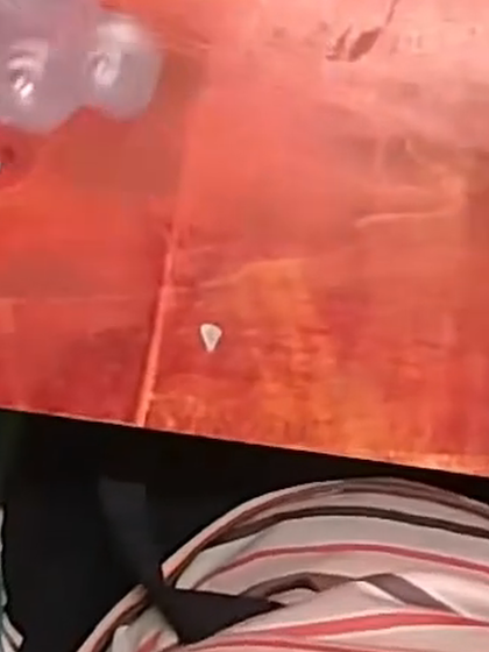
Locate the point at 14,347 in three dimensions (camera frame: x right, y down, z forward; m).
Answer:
(-0.104, 0.008, 0.416)

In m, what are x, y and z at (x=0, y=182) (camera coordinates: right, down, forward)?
(-0.114, -0.070, 0.417)

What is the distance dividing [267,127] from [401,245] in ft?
0.287

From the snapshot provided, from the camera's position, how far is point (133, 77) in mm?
389

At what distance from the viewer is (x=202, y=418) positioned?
41.3 cm

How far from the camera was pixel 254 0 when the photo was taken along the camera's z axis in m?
0.409

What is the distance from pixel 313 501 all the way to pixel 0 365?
0.540 ft

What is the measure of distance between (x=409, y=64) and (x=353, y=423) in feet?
0.587

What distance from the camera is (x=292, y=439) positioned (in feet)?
1.349

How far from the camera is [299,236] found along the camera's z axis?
0.415 metres

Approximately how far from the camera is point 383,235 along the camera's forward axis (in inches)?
16.17

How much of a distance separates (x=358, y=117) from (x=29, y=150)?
15.9 cm

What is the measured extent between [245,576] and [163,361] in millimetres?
104

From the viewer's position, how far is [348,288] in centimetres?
40.9

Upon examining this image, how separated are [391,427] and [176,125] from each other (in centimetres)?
17.9

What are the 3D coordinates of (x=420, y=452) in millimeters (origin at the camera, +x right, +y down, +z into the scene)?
(85, 59, 412)

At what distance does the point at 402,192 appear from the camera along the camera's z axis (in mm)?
411

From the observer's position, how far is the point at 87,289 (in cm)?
41.7
